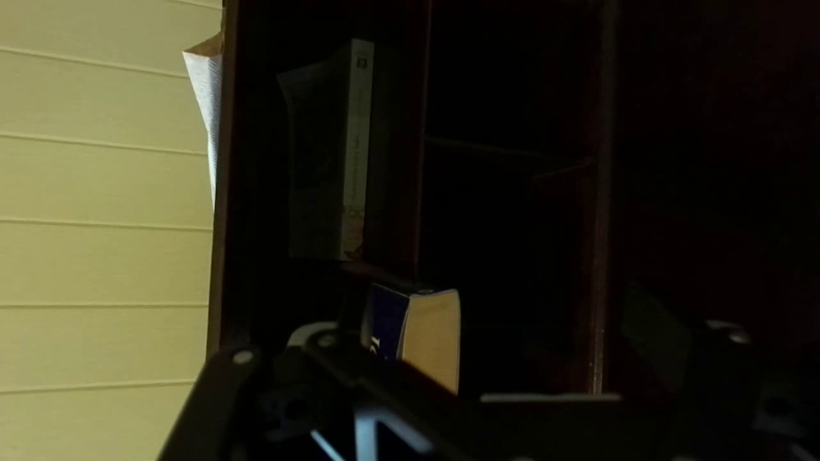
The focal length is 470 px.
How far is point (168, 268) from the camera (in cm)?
49.0
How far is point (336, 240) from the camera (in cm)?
42.6
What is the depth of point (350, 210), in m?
0.421
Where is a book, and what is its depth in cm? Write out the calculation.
Pixel: (325, 87)
Opposite edges: (316, 257), (325, 60)
Size in the image = sqrt((325 - 316)^2 + (257 - 60)^2) = 197 px
True size: about 19.1 cm
Distance from the camera = focal length * true size / size in the image = 470 * 19.1 / 197 = 45.6 cm
